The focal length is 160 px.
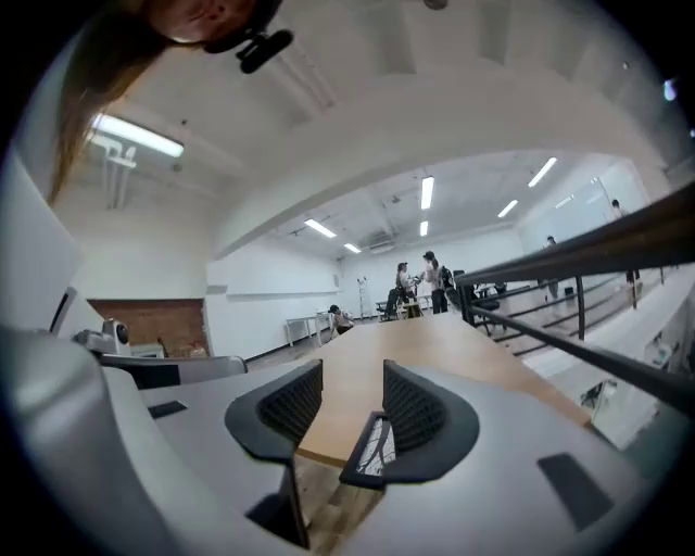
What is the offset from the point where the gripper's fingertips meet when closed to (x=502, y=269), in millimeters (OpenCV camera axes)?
(592, -84, 396)

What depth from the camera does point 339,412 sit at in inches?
12.31

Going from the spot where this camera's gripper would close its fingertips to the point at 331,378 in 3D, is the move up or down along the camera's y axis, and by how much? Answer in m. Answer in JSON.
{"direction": "down", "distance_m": 0.285}

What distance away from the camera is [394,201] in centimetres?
319.6

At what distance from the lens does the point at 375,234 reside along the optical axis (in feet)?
19.585

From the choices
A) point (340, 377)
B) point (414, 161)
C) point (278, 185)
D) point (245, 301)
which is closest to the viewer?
point (340, 377)

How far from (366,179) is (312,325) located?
4607 mm

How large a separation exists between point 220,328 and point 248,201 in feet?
7.577

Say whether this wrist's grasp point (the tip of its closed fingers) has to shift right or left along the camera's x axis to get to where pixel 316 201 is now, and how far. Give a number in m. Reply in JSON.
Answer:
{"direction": "left", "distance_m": 0.393}

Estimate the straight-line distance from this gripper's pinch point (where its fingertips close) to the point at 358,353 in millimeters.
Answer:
681

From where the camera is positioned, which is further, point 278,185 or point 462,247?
point 462,247

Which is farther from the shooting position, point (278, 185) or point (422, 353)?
point (278, 185)

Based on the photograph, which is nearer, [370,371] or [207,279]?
[370,371]

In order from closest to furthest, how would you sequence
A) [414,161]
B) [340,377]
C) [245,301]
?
[340,377], [414,161], [245,301]

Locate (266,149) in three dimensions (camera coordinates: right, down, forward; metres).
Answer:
(-1.307, -1.994, 1.991)

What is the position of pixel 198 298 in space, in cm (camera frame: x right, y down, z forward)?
(-265.9, 35.1, 223.6)

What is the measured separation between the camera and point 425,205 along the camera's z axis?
3.386 m

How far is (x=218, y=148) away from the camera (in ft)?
5.458

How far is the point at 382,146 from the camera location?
4.563 ft

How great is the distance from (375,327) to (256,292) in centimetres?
317.8

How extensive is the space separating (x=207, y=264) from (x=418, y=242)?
6.114 m

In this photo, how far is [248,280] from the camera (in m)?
3.269

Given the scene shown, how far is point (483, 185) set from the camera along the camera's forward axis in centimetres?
352.2

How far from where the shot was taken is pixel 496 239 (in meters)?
4.612

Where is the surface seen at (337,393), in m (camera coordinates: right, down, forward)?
(-0.038, 0.319, 0.397)

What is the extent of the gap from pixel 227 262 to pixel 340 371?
3.451m

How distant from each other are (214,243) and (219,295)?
0.979 meters
